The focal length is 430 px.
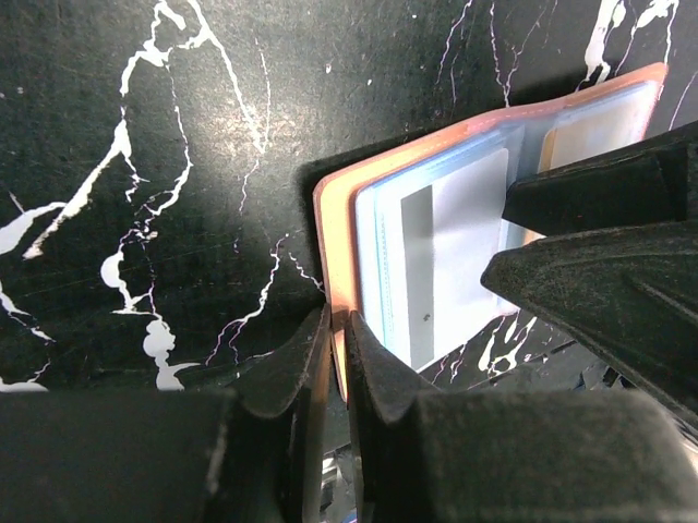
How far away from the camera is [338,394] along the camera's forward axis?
179mm

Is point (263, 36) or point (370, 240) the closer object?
point (263, 36)

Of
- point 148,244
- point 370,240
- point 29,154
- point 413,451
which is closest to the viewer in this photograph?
point 413,451

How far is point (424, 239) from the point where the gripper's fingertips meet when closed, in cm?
4.1

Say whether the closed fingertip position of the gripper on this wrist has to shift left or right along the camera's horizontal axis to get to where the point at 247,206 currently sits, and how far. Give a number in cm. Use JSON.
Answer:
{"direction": "left", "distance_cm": 2.3}

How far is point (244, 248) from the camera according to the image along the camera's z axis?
12.0 cm

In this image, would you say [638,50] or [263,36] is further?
[638,50]

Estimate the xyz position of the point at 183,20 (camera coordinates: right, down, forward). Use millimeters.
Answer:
(-32, -50, 86)

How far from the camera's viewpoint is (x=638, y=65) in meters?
0.175

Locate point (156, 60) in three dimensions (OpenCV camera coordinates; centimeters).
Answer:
(-3.8, -4.2, 8.7)

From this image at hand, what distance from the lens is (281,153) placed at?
0.112m

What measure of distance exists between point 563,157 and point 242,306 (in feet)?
0.433

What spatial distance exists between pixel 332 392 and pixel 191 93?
12.5cm

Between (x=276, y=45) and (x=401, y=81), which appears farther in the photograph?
(x=401, y=81)

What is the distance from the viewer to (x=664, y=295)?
10.2cm

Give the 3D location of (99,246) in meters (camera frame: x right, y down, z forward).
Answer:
(-0.057, -0.004, 0.100)

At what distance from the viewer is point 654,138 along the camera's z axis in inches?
5.27

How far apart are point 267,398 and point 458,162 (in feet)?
0.323

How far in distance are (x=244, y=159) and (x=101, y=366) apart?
68 millimetres

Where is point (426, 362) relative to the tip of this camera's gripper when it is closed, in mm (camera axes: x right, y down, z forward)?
(39, 23, 34)

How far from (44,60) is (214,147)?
0.036 metres

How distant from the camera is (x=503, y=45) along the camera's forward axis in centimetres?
13.2

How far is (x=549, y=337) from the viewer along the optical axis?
265mm

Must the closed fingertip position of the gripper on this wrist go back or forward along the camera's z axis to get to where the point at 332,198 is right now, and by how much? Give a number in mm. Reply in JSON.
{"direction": "back", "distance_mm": 28}

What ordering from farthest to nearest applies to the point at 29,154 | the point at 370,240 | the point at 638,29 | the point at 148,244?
the point at 638,29 → the point at 370,240 → the point at 148,244 → the point at 29,154

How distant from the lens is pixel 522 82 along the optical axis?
14.5 cm
